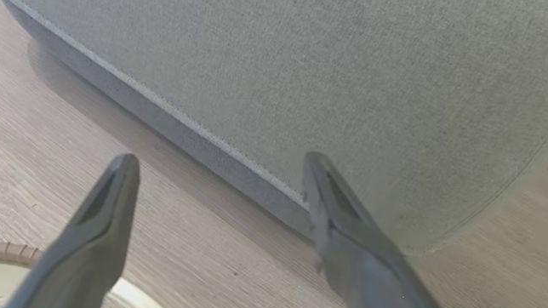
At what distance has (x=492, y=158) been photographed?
0.886ft

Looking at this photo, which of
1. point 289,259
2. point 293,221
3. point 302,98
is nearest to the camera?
point 302,98

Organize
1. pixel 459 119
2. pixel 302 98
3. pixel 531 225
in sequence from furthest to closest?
pixel 531 225
pixel 302 98
pixel 459 119

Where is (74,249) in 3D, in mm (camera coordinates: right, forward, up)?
(-36, 74, -18)

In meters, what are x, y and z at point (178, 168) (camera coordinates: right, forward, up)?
(-0.111, 0.477, -0.016)

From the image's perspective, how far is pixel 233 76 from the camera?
1.004 ft

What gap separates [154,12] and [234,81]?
83mm

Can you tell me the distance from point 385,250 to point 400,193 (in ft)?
0.78

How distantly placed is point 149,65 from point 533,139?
283 millimetres

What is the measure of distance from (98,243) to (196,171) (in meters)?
0.41

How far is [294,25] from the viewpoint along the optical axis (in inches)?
10.24

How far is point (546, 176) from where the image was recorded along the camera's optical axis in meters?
0.70

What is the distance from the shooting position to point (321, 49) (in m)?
0.26

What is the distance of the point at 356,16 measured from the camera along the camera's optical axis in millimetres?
241

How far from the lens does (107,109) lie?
1.626ft

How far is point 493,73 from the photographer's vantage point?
0.773 feet

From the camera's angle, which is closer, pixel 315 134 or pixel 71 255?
pixel 71 255

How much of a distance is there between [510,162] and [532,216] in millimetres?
426

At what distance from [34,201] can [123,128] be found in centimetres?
13.0

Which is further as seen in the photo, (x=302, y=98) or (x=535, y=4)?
(x=302, y=98)

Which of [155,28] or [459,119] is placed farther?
[155,28]

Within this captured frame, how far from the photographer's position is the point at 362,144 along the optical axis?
28.8 centimetres

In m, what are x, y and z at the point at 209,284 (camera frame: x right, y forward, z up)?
(-0.063, 0.410, -0.125)
